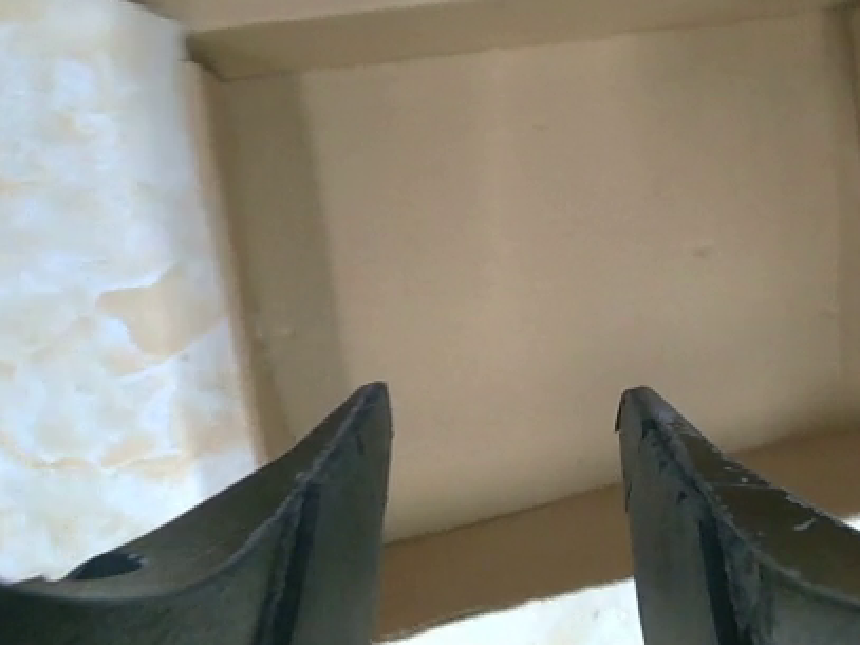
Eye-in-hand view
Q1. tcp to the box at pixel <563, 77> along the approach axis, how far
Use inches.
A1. 7.2

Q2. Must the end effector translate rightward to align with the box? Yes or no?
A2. yes

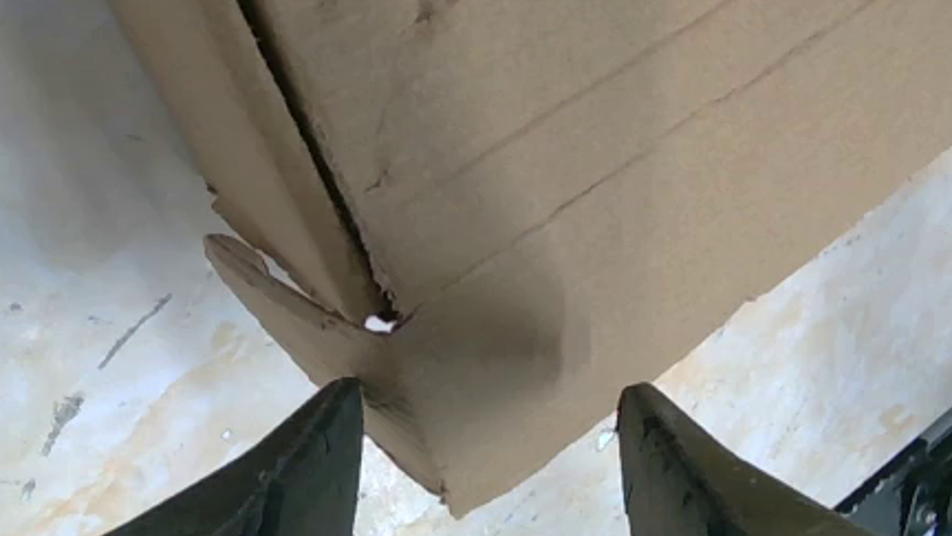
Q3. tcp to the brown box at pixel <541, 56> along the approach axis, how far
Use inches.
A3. 0.8

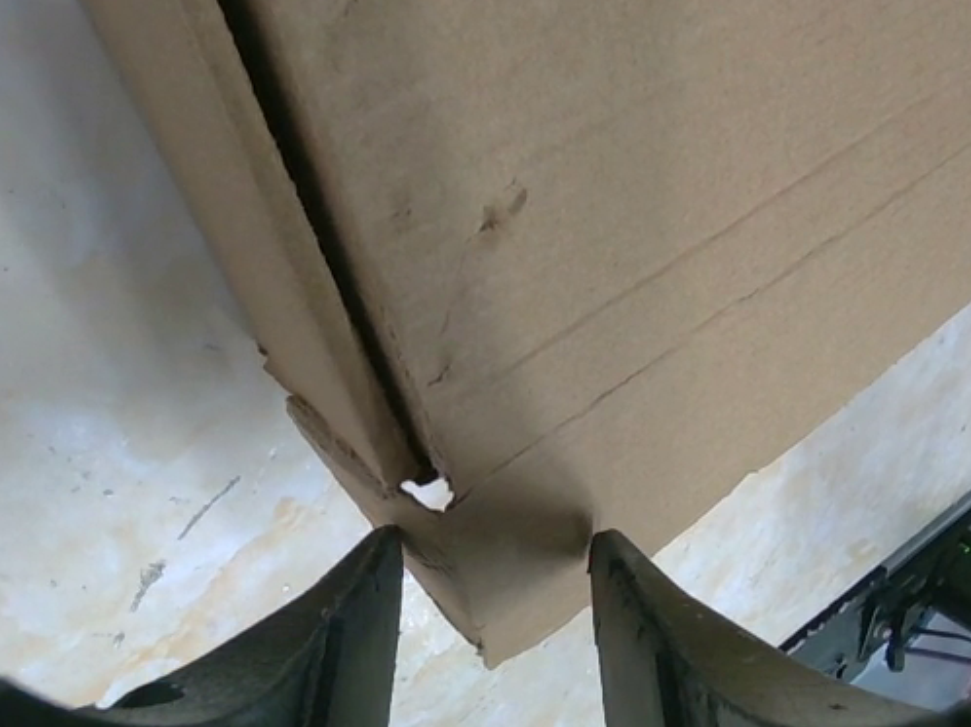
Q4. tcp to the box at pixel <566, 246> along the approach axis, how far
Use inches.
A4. 0.5

